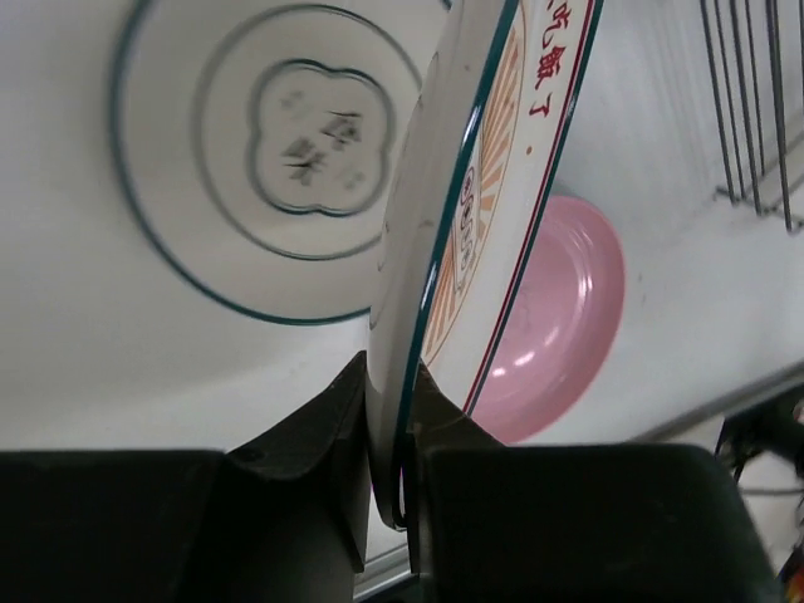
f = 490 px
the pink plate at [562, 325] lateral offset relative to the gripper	right by 138 millimetres
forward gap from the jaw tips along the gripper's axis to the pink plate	167 millimetres
